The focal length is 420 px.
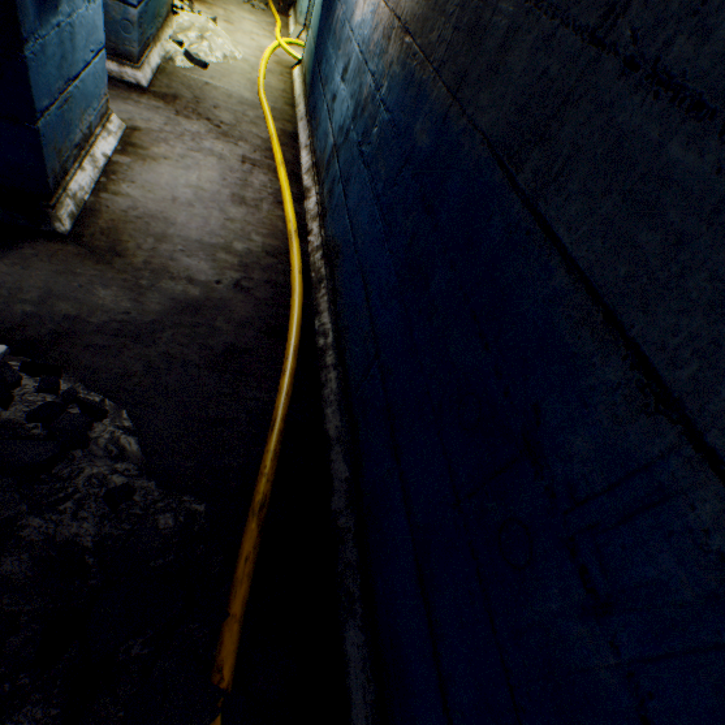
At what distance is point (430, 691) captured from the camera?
1.25m

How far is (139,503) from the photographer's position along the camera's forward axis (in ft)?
5.66

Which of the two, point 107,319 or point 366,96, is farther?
point 366,96

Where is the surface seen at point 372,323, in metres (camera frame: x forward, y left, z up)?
(2.07, -0.05, 0.20)

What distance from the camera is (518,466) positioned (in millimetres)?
1023

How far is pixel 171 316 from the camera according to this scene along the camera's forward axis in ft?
8.10

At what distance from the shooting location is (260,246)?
3.20 m

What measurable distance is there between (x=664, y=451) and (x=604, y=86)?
797 mm

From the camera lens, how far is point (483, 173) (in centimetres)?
132

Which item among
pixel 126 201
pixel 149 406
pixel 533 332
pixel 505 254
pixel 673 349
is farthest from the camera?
pixel 126 201

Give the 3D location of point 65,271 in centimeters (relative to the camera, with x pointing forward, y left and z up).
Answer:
(242, 170, 52)

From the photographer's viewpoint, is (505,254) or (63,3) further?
(63,3)

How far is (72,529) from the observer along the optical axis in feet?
4.88

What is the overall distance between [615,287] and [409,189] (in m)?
1.23

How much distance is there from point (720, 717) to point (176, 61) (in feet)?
20.8

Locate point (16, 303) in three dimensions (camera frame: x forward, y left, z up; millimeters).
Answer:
(2176, 1780, 304)

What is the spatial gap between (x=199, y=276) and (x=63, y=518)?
1682 millimetres

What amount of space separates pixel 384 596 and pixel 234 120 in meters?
4.69

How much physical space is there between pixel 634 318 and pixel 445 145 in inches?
43.8

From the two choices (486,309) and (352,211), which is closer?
(486,309)

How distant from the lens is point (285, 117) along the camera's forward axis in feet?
16.2

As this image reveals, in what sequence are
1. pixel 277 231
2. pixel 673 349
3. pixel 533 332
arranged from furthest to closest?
1. pixel 277 231
2. pixel 533 332
3. pixel 673 349

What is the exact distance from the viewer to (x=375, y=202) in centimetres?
226
